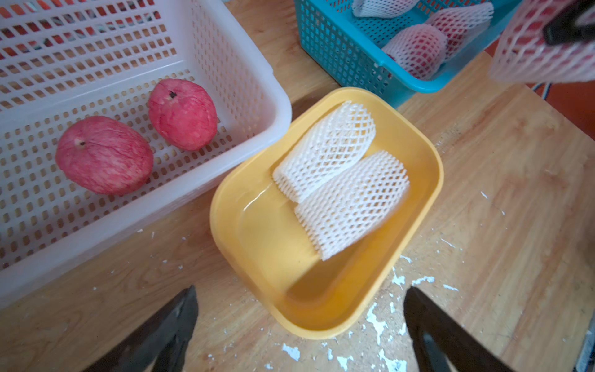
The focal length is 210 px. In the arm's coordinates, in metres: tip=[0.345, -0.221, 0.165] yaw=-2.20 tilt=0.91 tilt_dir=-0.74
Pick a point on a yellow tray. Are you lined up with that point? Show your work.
Yellow tray: at (317, 295)
Going straight down, the gripper lands at: (283, 288)
Offset right in the image ≈ 0.038 m
Offset up in the image ≈ -0.006 m
Image right, in the arm's axes = (cos(yaw), sin(yaw)) = (cos(-2.20), sin(-2.20)) = (-0.589, -0.808)
Image up, in the arm's axes = (-sin(yaw), cos(yaw)) = (0.808, -0.589)
Move = offset right × image right + offset up × image up = 0.038 × (-0.589, -0.808) + (-0.006) × (0.808, -0.589) = (-0.027, -0.027) m
Goal = tip + move = (0.345, -0.221) + (-0.027, -0.027) = (0.318, -0.248) m
Distance to move = √((-0.027)² + (-0.027)²) = 0.038 m
Lined up (within 0.02 m)? 0.038 ≥ 0.02, so no
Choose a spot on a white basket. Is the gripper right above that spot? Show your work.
White basket: at (87, 66)
Going straight down, the gripper lands at: (283, 288)
Offset right in the image ≈ -0.250 m
Offset up in the image ≈ 0.233 m
Image right, in the arm's axes = (cos(yaw), sin(yaw)) = (cos(-2.20), sin(-2.20)) = (-0.589, -0.808)
Image up, in the arm's axes = (-sin(yaw), cos(yaw)) = (0.808, -0.589)
Move = offset right × image right + offset up × image up = -0.250 × (-0.589, -0.808) + 0.233 × (0.808, -0.589) = (0.336, 0.065) m
Goal = tip + move = (0.345, -0.221) + (0.336, 0.065) = (0.681, -0.156) m
Distance to move = √(0.336² + 0.065²) = 0.342 m
Lined up (within 0.02 m)? 0.342 ≥ 0.02, so no
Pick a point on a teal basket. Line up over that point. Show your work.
Teal basket: at (344, 40)
Going straight down, the gripper lands at: (283, 288)
Offset right in the image ≈ 0.066 m
Offset up in the image ≈ 0.273 m
Image right, in the arm's axes = (cos(yaw), sin(yaw)) = (cos(-2.20), sin(-2.20)) = (-0.589, -0.808)
Image up, in the arm's axes = (-sin(yaw), cos(yaw)) = (0.808, -0.589)
Move = offset right × image right + offset up × image up = 0.066 × (-0.589, -0.808) + 0.273 × (0.808, -0.589) = (0.182, -0.214) m
Goal = tip + move = (0.345, -0.221) + (0.182, -0.214) = (0.527, -0.435) m
Distance to move = √(0.182² + (-0.214)²) = 0.281 m
Lined up already (within 0.02 m)? 0.281 ≥ 0.02, so no
